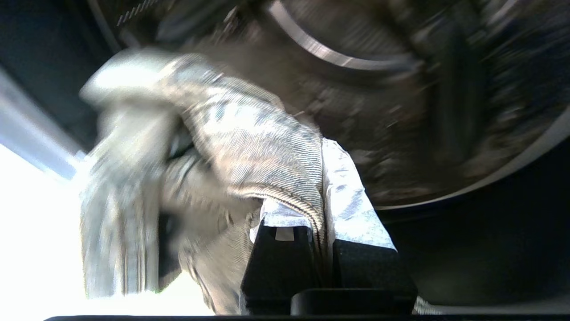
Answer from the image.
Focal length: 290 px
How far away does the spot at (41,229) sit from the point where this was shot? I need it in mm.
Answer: 562mm
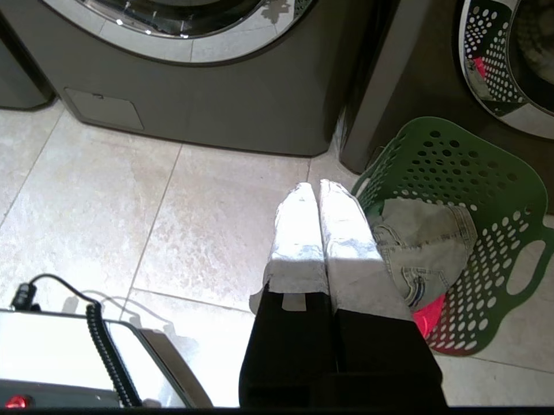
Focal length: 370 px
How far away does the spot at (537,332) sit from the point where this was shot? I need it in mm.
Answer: 845mm
